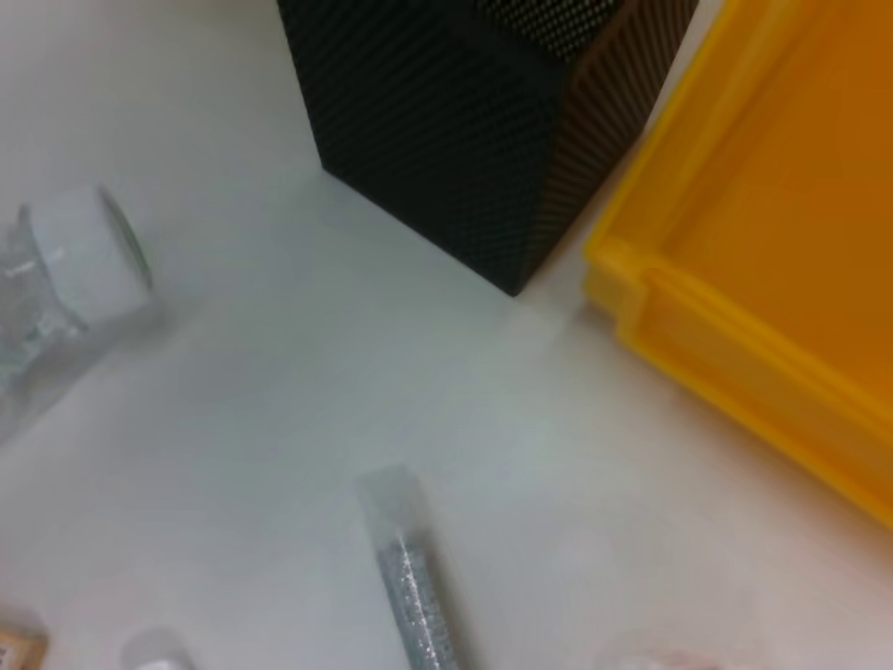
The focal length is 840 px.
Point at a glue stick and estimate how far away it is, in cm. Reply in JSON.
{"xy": [412, 585], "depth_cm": 21.3}
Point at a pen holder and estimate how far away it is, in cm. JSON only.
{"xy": [475, 112], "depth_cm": 16.9}
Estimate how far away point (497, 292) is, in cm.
24.4
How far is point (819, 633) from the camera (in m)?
0.218
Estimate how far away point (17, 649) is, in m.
0.208
